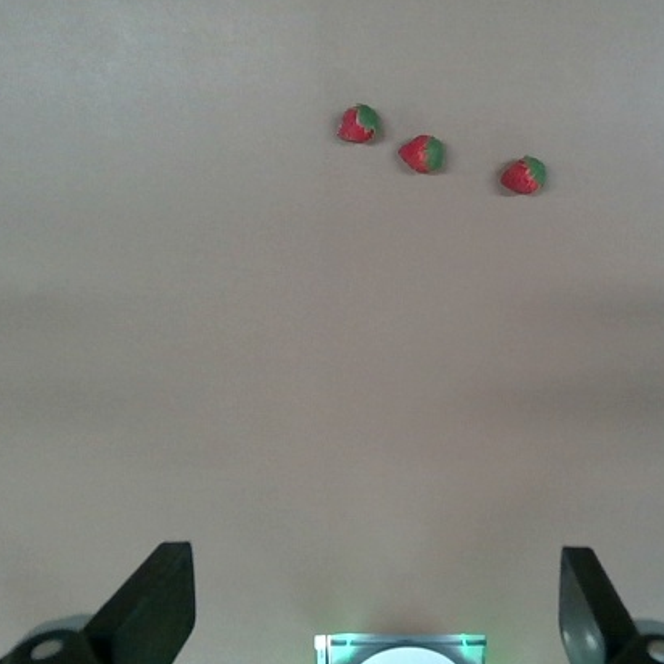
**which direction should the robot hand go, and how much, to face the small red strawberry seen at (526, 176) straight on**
103 mm right; 151 mm up

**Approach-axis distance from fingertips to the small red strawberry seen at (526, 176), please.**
About 397 mm

